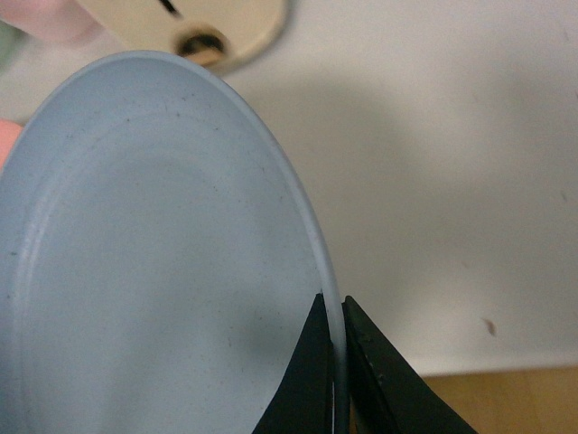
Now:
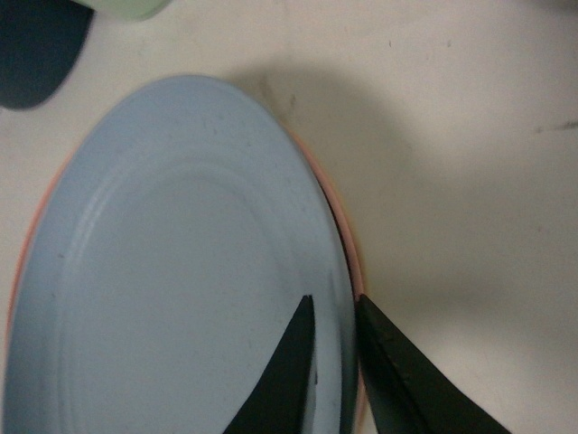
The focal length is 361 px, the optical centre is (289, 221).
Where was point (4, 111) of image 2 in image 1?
out of view
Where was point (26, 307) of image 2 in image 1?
out of view
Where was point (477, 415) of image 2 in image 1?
on the gripper
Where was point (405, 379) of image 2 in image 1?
on the gripper
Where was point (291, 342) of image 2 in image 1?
on the gripper
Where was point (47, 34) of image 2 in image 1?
out of view
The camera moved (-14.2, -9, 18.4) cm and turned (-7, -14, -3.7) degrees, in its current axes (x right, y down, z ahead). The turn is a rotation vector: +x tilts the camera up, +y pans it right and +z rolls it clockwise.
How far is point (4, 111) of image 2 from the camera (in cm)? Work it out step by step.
Same point in image 1: out of view, so can't triangulate
Depth by eye ≈ 35.8 cm
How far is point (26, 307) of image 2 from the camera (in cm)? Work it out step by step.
Same point in image 1: out of view, so can't triangulate
Depth by eye ≈ 20.3 cm
